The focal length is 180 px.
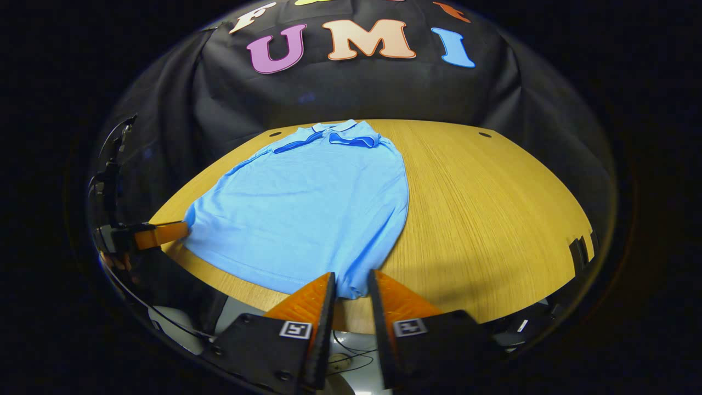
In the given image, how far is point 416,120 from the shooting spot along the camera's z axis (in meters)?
0.634

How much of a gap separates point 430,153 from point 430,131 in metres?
0.214

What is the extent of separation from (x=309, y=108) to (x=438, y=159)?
0.611 meters

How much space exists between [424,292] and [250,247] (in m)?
0.196

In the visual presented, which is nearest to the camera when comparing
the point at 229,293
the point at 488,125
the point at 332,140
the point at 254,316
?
the point at 254,316

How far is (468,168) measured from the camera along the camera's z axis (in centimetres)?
28.2

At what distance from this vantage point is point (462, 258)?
14.5 cm

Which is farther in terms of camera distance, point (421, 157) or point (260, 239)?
point (421, 157)

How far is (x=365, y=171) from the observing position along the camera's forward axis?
0.976ft

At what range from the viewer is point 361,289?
134 millimetres

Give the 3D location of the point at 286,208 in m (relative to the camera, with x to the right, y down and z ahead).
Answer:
(-0.091, 0.010, 0.234)

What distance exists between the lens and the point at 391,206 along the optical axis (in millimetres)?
217

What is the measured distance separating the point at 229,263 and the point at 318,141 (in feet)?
1.305

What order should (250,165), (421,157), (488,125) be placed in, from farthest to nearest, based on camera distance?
(488,125) > (250,165) > (421,157)

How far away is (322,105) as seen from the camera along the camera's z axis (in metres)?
0.638

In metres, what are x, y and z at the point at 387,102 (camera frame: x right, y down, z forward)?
(0.148, -0.465, 0.603)

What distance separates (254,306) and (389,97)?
0.797 m

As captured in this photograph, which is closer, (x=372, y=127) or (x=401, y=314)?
(x=401, y=314)

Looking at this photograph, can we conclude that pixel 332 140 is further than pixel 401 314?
Yes

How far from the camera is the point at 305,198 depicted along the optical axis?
251 mm

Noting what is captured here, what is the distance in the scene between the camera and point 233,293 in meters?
0.129

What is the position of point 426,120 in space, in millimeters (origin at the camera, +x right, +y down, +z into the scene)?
(322, -397, 633)

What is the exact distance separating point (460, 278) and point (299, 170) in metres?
0.318
